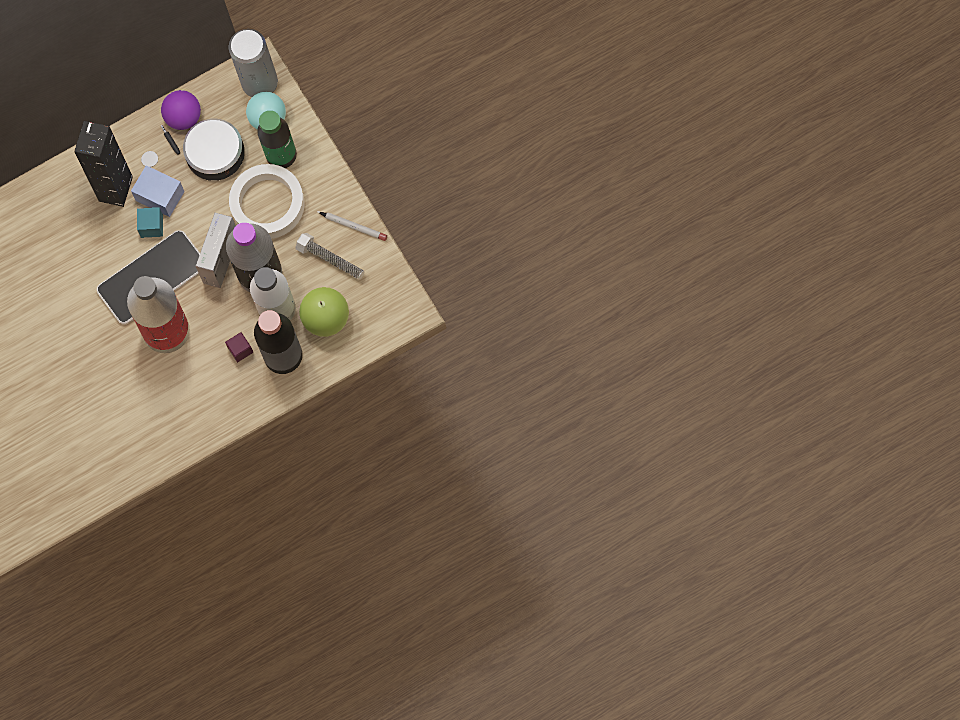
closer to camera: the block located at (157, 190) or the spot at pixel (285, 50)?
the block located at (157, 190)

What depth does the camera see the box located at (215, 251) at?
4.73 m

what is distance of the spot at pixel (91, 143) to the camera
4.67 m

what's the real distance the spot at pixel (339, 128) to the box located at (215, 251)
0.92 m

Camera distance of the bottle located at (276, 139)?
4.75 m

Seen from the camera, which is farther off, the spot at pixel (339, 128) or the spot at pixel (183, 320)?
the spot at pixel (339, 128)

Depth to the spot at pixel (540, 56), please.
5.62 m

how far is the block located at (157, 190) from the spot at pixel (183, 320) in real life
0.21 m

